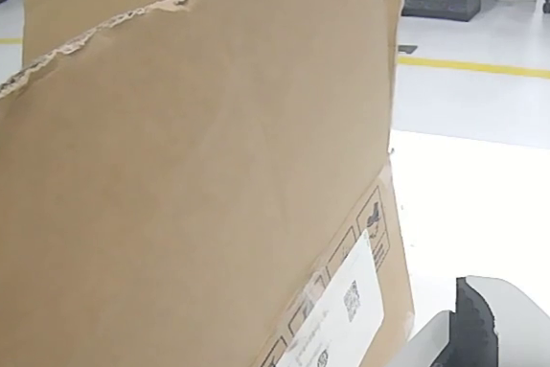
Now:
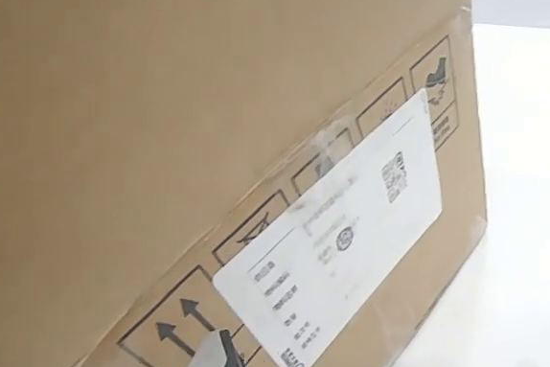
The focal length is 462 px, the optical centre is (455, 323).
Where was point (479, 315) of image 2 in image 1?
out of view
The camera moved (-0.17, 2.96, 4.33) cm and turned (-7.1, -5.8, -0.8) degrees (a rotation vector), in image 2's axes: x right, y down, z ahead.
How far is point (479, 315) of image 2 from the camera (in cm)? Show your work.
In image 1: out of view, so can't triangulate
Estimated depth ≈ 30.8 cm
